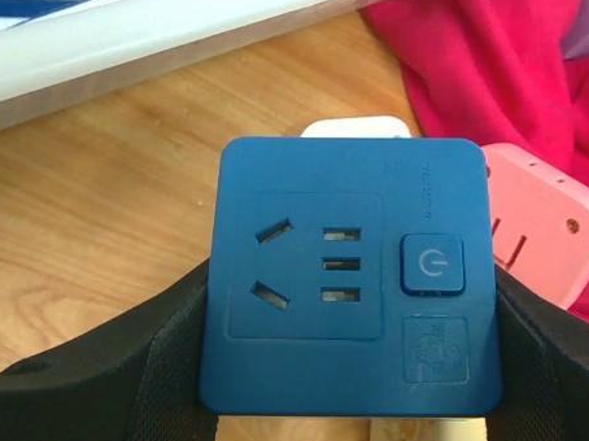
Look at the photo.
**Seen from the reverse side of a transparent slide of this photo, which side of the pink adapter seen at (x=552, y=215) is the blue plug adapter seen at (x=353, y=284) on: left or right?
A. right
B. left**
A

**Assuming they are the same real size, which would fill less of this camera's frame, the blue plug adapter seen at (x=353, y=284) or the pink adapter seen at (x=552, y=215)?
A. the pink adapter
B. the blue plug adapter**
A

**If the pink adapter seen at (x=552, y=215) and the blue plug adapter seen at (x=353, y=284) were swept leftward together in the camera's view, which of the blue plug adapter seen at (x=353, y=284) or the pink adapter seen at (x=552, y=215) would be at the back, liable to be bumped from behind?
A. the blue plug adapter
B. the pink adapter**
B

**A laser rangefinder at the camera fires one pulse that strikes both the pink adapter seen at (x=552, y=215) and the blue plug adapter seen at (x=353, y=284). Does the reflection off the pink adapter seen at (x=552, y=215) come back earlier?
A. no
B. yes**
A

